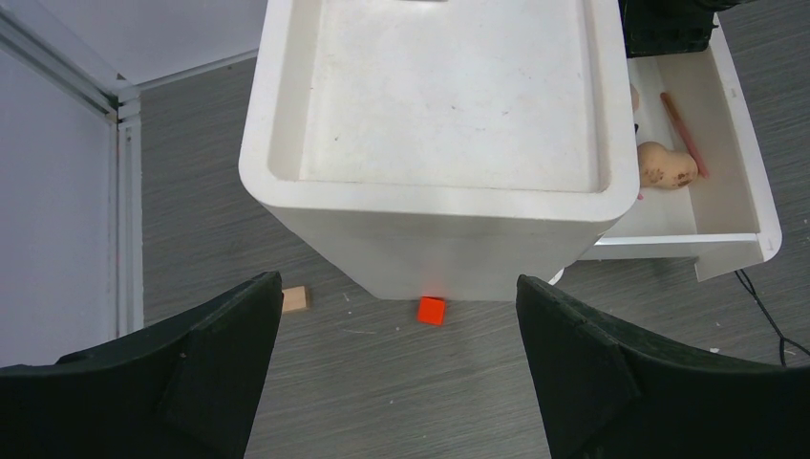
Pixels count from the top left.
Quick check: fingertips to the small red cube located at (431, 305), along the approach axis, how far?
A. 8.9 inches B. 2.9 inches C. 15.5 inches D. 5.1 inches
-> D
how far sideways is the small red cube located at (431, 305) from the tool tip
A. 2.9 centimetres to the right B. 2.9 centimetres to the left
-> A
